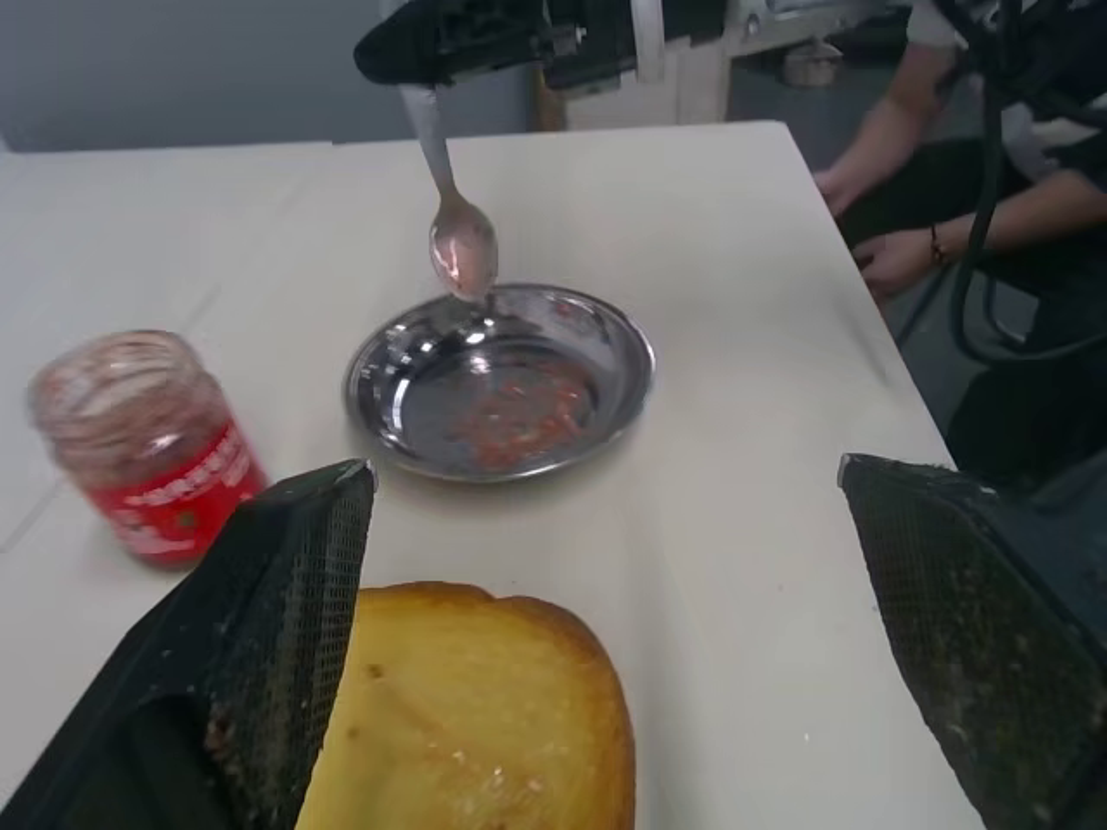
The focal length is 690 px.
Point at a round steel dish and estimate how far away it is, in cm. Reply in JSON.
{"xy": [505, 389], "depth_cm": 33.0}
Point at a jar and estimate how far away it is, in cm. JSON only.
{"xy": [132, 415], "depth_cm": 22.5}
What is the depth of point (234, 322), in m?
0.404
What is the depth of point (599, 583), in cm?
25.2
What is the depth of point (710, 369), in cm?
33.6
